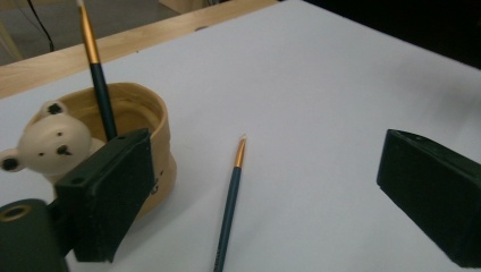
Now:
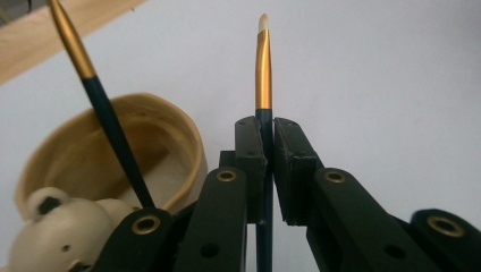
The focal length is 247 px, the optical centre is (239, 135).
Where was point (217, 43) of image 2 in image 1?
[200, 78]
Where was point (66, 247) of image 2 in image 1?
[60, 133]
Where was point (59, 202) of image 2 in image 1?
[61, 110]
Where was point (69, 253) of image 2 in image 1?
[61, 138]
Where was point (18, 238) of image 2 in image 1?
[29, 129]
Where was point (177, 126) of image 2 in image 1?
[153, 108]
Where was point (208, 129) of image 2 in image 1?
[182, 136]
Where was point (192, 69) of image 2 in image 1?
[177, 94]
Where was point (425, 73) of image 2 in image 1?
[367, 110]
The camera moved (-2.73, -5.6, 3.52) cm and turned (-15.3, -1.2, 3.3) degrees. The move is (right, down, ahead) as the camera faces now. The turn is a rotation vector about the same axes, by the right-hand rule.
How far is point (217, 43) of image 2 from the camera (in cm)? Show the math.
In image 1: (200, 78)
Lens distortion: small
Corrected for the turn = (200, 78) rotated by (15.3, 1.2, -3.3) degrees = (196, 5)
Shift in y = 5 - 43 = -38 px
Pixels from centre = 5 - 135 = -130 px
Depth = (focal length · move down - pixels from centre · move ahead) / shift = (247 · (-5.6) - (-130) · 3.52) / (-38) = (-1383.2 - (-457.6)) / (-38) = -925.6 / (-38) = 24.4 cm
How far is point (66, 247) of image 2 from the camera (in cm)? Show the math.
In image 1: (60, 133)
Lens distortion: small
Corrected for the turn = (60, 133) rotated by (15.3, 1.2, -3.3) degrees = (60, 76)
Shift in y = 76 - 247 = -171 px
Pixels from centre = 76 - 135 = -59 px
Depth = (focal length · move down - pixels from centre · move ahead) / shift = (247 · (-5.6) - (-59) · 3.52) / (-171) = (-1383.2 - (-207.68)) / (-171) = -1175.52 / (-171) = 6.9 cm
